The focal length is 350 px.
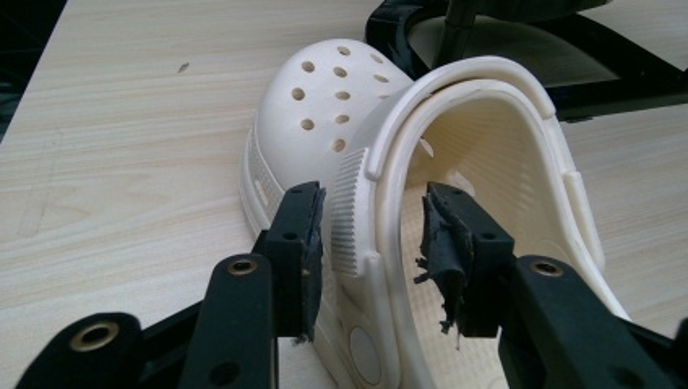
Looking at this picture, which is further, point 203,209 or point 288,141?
point 203,209

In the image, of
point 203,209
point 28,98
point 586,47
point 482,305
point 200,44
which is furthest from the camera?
point 586,47

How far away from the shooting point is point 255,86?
0.923 feet

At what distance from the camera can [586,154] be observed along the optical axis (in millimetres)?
253

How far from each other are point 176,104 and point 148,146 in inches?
1.84

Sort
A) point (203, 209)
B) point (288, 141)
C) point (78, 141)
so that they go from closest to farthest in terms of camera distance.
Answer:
point (288, 141)
point (203, 209)
point (78, 141)

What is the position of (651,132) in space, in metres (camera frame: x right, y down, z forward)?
(0.244, -0.050, 0.277)

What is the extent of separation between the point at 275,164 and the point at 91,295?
4.18 inches

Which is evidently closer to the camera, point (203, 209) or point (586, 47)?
point (203, 209)

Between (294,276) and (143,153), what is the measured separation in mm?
198

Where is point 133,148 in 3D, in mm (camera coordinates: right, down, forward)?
(-137, -30, 229)

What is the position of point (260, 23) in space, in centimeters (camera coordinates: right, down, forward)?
(-8.5, -17.4, 35.5)

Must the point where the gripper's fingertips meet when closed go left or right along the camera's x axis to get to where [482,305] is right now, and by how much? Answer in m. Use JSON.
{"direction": "right", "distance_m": 0.020}

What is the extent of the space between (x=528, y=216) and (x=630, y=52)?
1.014 feet

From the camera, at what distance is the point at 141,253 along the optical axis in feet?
0.589

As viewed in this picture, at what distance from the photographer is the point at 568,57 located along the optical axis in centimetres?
34.9

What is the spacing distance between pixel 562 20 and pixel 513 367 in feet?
1.457

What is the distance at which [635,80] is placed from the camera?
11.89 inches

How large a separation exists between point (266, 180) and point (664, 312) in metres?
0.209

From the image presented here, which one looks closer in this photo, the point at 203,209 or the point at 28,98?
the point at 203,209

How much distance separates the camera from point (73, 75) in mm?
276

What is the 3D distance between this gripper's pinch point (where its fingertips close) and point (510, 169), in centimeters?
7.6

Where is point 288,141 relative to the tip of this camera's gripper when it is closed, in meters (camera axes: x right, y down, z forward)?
(-0.034, -0.031, 0.042)

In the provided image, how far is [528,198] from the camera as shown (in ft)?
0.485

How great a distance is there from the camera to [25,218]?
18.9 centimetres

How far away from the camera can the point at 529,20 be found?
0.187 metres

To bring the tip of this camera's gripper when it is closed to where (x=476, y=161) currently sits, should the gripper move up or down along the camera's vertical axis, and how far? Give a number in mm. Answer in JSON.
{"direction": "up", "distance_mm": 23}
